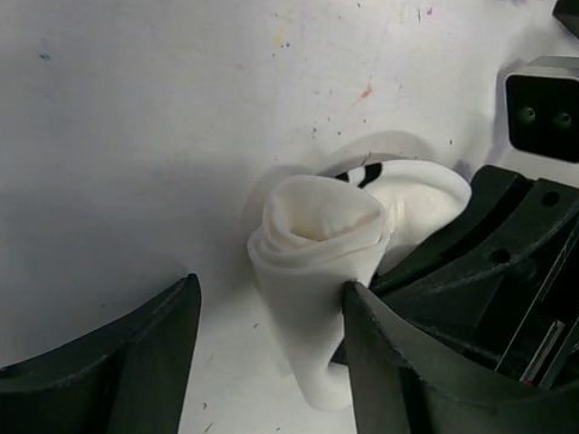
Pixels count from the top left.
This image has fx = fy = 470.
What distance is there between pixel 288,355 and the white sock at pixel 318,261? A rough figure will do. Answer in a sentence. The straight-line distance between pixel 288,355 and the white sock at pixel 318,261 is 5cm.
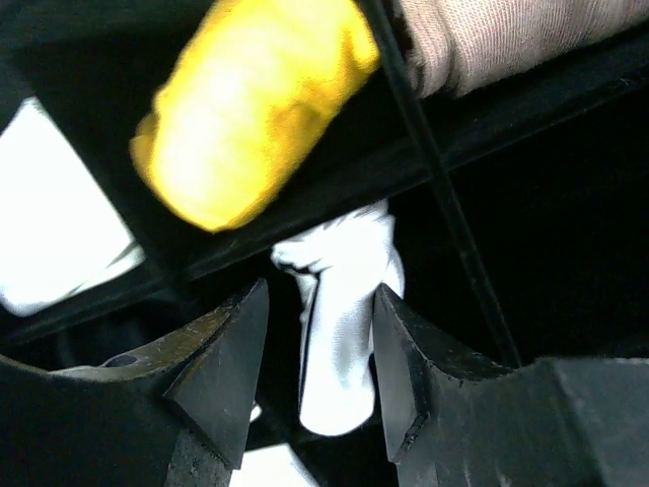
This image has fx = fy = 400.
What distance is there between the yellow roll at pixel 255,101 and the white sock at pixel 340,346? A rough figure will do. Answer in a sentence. The straight-line distance between the yellow roll at pixel 255,101 and the white sock at pixel 340,346 is 8cm.
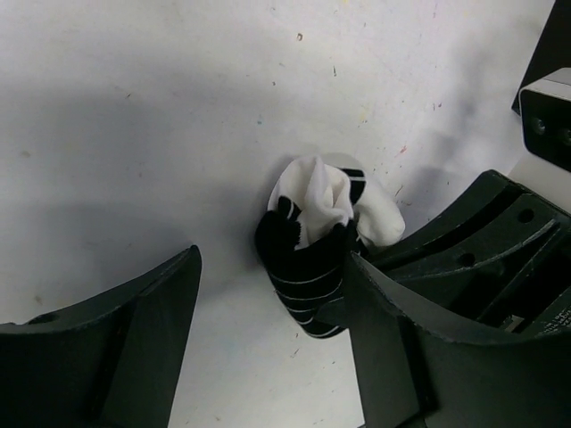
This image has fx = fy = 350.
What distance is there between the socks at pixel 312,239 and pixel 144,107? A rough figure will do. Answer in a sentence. The straight-line distance between the socks at pixel 312,239 and pixel 144,107 is 9cm.
